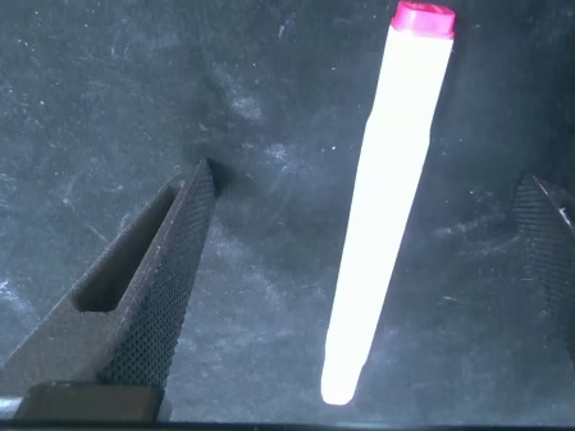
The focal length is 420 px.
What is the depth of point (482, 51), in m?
0.101
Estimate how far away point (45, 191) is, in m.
0.126
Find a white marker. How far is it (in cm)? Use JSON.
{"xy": [420, 32], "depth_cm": 8.9}
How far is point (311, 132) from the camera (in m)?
0.115
